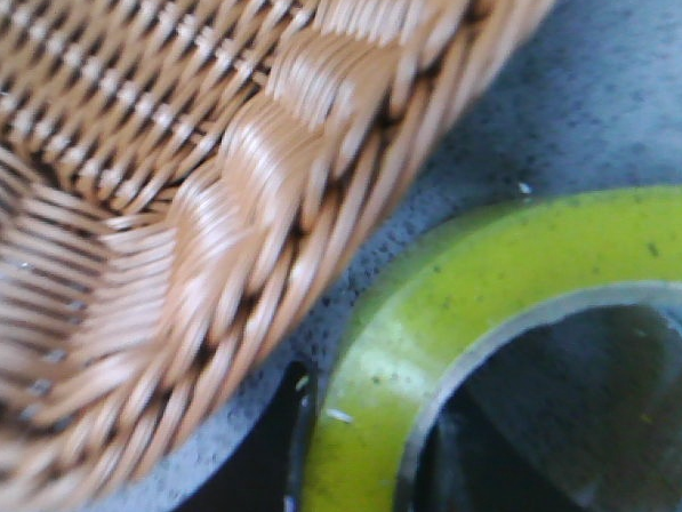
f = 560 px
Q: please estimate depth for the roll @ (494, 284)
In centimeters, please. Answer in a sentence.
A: From where the picture was taken, the roll @ (494, 284) is about 8.5 centimeters away.
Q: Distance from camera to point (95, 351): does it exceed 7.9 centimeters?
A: Yes.
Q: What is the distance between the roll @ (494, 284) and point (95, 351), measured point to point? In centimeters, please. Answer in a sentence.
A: From the roll @ (494, 284) to point (95, 351) it is 7.0 centimeters.
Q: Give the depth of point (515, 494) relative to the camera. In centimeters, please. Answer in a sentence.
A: Seen from the camera, point (515, 494) lies at a depth of 7.0 centimeters.
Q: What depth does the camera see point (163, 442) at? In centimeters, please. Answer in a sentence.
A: Measured from the camera, point (163, 442) is 8.4 centimeters away.
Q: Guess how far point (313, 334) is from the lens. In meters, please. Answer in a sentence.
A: Point (313, 334) appears at a camera distance of 0.150 meters.
